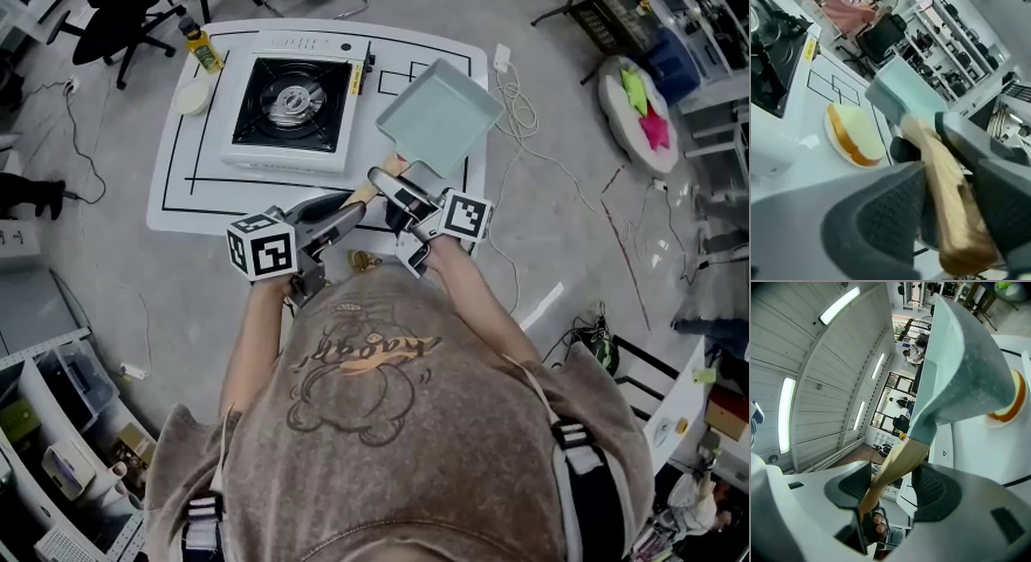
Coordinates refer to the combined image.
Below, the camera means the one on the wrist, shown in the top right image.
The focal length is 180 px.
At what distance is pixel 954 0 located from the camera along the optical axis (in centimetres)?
339.7

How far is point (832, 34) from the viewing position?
2.450 m

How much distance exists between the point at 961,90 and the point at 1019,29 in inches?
66.84

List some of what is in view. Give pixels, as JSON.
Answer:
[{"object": "handle", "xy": [951, 206]}]

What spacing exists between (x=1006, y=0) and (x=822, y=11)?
3062 mm

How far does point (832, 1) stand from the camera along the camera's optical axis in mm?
2112

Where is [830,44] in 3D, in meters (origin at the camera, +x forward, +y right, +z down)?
(2.498, -0.995, -1.345)

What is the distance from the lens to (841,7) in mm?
2176

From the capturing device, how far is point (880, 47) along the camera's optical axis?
104.47 inches

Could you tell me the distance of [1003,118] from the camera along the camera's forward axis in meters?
4.125

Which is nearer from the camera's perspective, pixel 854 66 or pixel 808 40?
pixel 808 40

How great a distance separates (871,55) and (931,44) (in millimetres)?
1257

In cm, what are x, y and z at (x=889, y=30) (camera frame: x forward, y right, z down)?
(252.8, -11.4, -169.9)

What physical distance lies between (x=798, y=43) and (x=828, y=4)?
2.652 metres

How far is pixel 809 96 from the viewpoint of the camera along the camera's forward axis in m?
0.366

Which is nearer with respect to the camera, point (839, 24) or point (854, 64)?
point (839, 24)

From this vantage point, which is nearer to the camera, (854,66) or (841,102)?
(841,102)

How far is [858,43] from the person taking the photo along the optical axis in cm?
245.5
